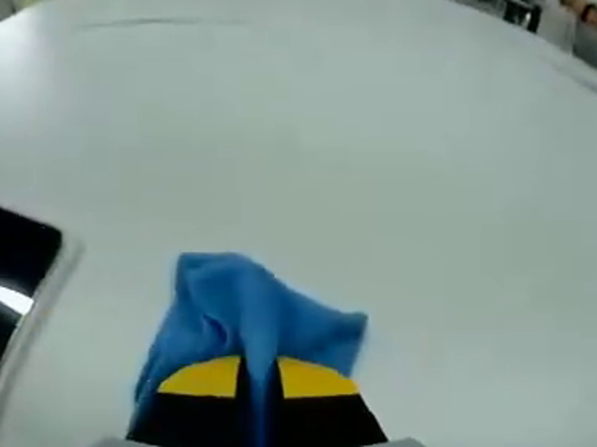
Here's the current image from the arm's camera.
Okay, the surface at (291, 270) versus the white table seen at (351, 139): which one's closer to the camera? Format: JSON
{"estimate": "surface at (291, 270)"}
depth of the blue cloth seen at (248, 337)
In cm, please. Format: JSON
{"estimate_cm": 11.2}
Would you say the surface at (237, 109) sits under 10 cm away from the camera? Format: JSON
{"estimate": false}
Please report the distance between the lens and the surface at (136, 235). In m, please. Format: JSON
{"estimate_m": 0.161}
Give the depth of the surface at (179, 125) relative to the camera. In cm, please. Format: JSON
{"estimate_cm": 22.6}
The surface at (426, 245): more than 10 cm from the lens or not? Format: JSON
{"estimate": true}
